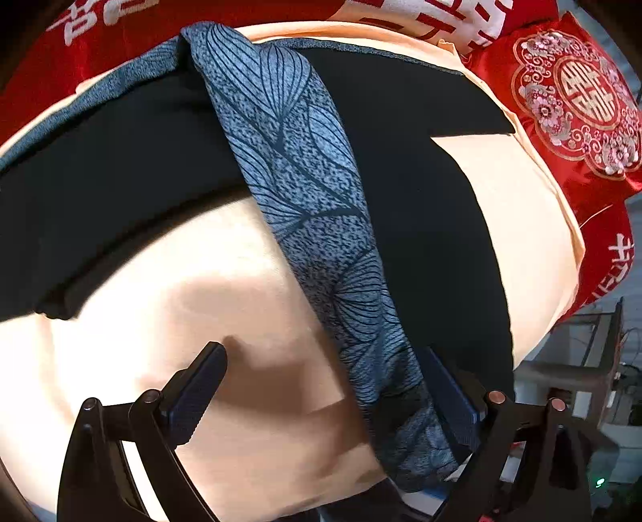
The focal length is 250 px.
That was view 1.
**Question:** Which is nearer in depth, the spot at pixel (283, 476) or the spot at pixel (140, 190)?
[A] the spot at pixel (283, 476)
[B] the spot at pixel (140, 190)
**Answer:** B

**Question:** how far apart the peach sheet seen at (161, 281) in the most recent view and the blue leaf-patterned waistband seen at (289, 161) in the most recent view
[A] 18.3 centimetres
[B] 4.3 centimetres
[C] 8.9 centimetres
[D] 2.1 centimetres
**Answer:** C

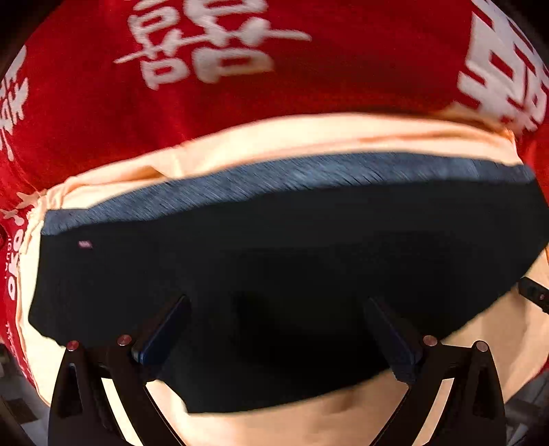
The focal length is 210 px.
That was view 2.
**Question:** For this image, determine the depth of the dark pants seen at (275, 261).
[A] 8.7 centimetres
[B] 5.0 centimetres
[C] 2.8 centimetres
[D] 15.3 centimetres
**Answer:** D

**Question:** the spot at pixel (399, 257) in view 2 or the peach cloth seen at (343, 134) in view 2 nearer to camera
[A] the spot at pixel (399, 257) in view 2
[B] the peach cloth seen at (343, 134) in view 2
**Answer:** A

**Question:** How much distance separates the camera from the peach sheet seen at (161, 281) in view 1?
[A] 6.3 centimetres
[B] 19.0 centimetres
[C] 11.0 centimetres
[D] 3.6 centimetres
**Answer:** C

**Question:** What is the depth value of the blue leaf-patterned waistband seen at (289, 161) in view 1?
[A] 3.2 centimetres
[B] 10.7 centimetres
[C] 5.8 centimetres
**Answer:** B

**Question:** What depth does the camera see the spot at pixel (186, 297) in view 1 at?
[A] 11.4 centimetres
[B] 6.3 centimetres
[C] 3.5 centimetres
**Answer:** A

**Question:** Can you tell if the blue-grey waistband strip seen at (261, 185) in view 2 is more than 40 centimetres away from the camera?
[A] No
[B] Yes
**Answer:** A

